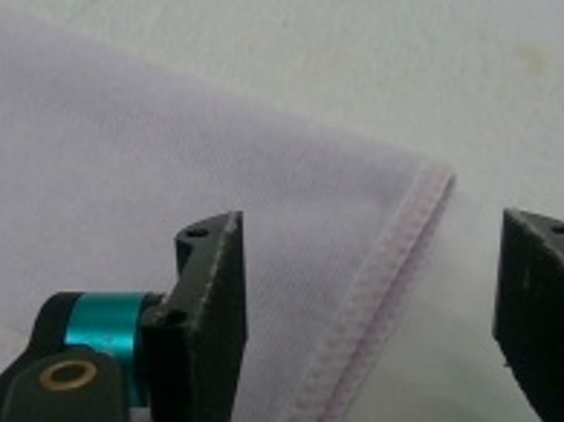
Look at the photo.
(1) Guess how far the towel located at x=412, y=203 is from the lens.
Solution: approximately 130mm
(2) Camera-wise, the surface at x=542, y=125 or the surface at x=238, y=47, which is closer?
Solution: the surface at x=542, y=125
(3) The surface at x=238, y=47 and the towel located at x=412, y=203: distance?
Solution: approximately 72mm
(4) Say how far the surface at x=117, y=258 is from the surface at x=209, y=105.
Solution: approximately 50mm
